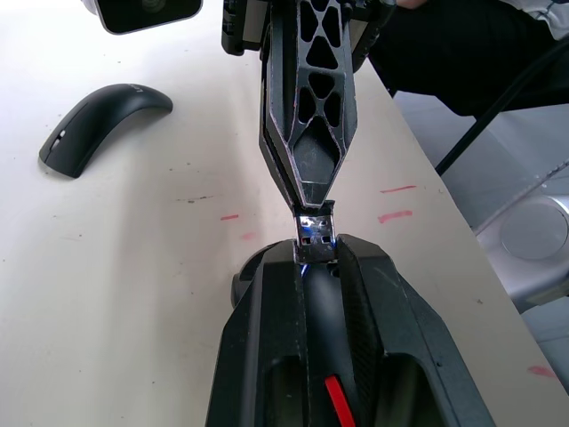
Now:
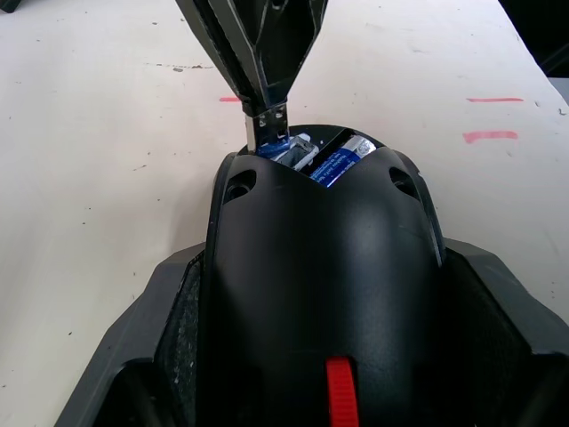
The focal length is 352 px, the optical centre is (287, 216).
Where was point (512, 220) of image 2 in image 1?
[409, 271]
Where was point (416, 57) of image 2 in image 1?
[345, 166]
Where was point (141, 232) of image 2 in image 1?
[184, 315]
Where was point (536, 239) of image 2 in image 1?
[423, 281]
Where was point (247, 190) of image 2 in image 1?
moved
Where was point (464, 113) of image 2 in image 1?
[378, 202]
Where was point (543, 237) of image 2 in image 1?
[428, 279]
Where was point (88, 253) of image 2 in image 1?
[155, 332]
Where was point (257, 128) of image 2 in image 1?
moved
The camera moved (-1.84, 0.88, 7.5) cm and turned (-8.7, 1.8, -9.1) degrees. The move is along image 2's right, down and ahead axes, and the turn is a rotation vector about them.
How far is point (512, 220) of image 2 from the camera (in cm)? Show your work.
Match in image 1: (409, 271)
Lens distortion: small
With the camera's turn undone = (409, 271) rotated by (8.7, -1.8, 9.1) degrees = (389, 234)
Disparity in x = 389 - 512 = -123 px
Pixels from centre = 389 - 287 = 102 px
Depth = (focal length × move right - pixels from centre × move ahead) / disparity = (352 × (-1.84) - 102 × 7.5) / (-123) = (-647.68 - 765) / (-123) = -1412.68 / (-123) = 11.5 cm
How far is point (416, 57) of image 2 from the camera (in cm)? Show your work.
Match in image 1: (345, 166)
Lens distortion: small
With the camera's turn undone = (345, 166) rotated by (8.7, -1.8, 9.1) degrees = (347, 120)
Disparity in x = 347 - 416 = -69 px
Pixels from centre = 347 - 287 = 60 px
Depth = (focal length × move right - pixels from centre × move ahead) / disparity = (352 × (-1.84) - 60 × 7.5) / (-69) = (-647.68 - 450) / (-69) = -1097.68 / (-69) = 15.9 cm
